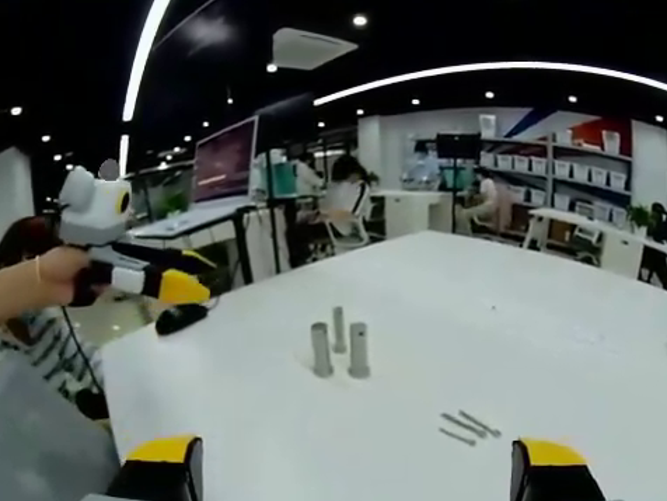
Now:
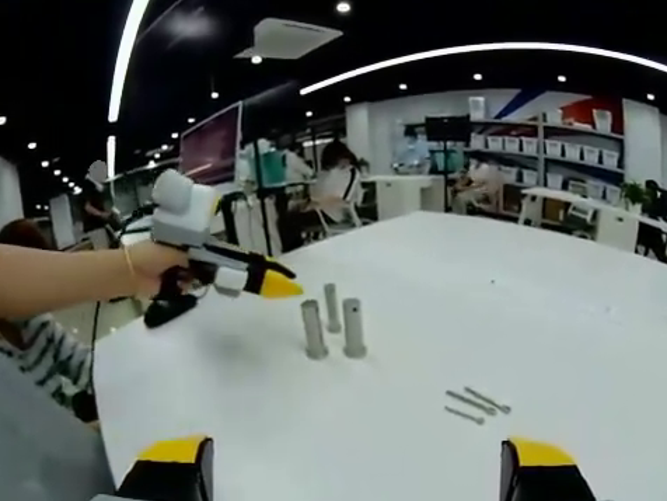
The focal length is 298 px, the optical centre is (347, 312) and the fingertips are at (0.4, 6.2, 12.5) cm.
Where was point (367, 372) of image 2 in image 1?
[370, 391]
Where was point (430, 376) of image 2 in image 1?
[430, 397]
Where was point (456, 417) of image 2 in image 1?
[450, 439]
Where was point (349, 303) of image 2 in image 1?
[356, 327]
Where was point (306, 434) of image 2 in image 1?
[309, 447]
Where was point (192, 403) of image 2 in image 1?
[200, 412]
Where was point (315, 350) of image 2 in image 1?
[322, 368]
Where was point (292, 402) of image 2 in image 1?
[297, 416]
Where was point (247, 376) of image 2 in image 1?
[252, 390]
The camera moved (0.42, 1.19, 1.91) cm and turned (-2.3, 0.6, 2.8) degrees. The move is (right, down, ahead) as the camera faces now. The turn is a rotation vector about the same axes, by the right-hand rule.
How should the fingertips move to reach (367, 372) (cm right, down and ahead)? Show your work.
Match in image 1: (370, 391)
Lens distortion: small
Without the rotation = (370, 391) rotated by (2.3, -0.6, -2.8) degrees = (370, 377)
Shift in y = 377 - 372 = 5 px, too small to triangulate
Estimated depth ≈ 30.5 cm
Right of the camera ≈ 2.1 cm
Down from the camera ≈ 6.3 cm
Offset = (right, down, depth) - fingertips = (2.1, 6.3, 30.5) - (0.4, 6.2, 12.5) = (1.7, 0.1, 18.0) cm
Would closing now pinch that exact spot? no
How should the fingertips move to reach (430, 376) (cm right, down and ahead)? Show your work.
Match in image 1: (430, 397)
Lens distortion: small
Without the rotation = (430, 397) rotated by (2.3, -0.6, -2.8) degrees = (430, 380)
Shift in y = 380 - 376 = 4 px, too small to triangulate
Estimated depth ≈ 28.8 cm
Right of the camera ≈ 8.4 cm
Down from the camera ≈ 6.5 cm
Offset = (right, down, depth) - fingertips = (8.4, 6.5, 28.8) - (0.4, 6.2, 12.5) = (8.0, 0.3, 16.3) cm
Would closing now pinch that exact spot? no
